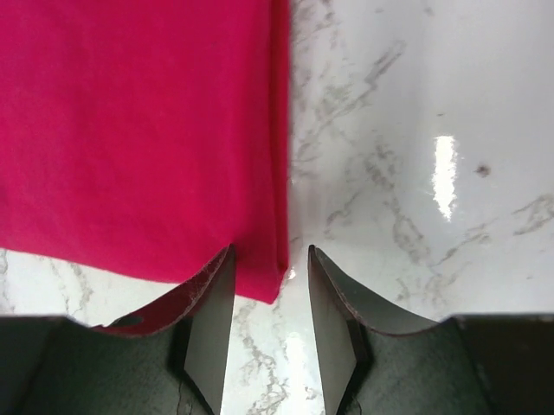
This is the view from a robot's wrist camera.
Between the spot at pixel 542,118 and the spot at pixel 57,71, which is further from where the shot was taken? The spot at pixel 57,71.
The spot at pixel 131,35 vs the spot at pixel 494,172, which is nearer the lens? The spot at pixel 494,172.
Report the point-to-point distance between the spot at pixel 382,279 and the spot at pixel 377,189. 4.4 centimetres.
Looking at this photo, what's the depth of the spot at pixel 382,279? 16.0 centimetres.
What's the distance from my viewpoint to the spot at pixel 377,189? 14.7 centimetres.
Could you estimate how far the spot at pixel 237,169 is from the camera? 15.0 centimetres.
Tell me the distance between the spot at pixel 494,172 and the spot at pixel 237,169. 10.4 centimetres.
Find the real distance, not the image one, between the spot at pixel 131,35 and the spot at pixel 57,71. 4.9 centimetres.
